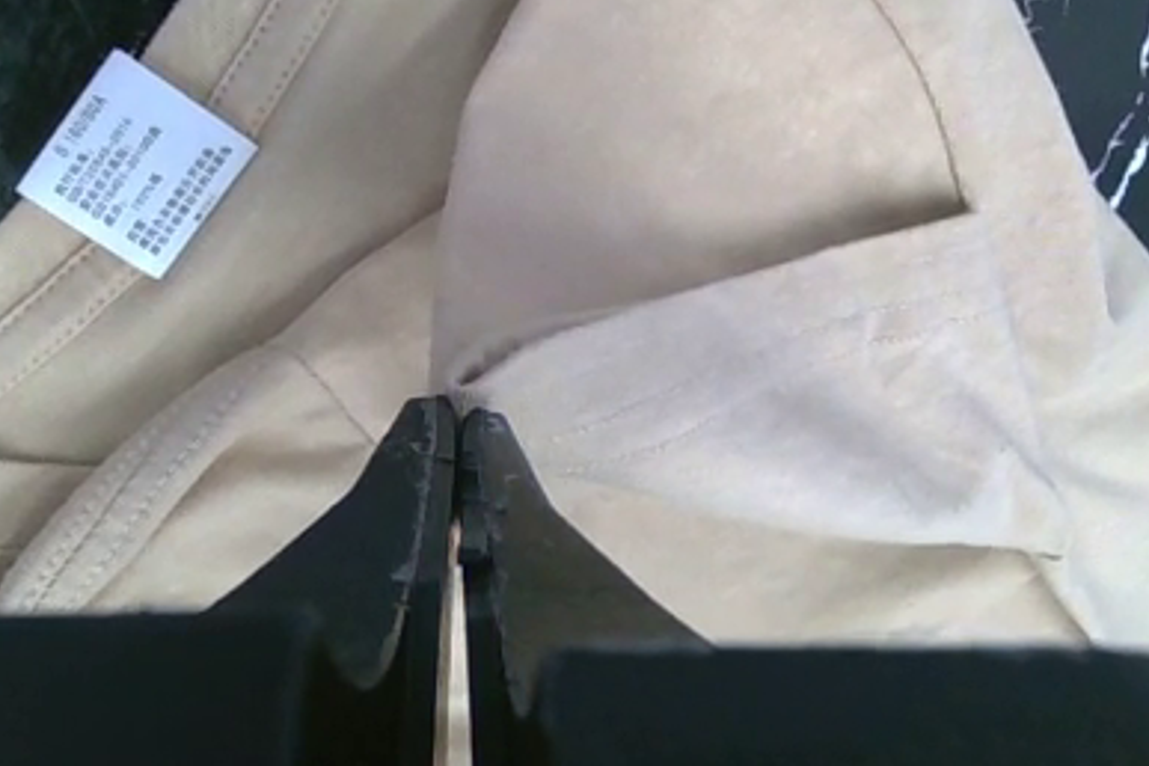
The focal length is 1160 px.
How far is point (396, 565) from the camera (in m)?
0.092
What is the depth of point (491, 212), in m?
0.220
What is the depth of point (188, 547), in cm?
22.3
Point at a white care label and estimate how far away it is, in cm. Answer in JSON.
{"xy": [138, 161], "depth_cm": 20.5}
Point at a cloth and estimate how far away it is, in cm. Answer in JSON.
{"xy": [601, 13], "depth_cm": 22.1}
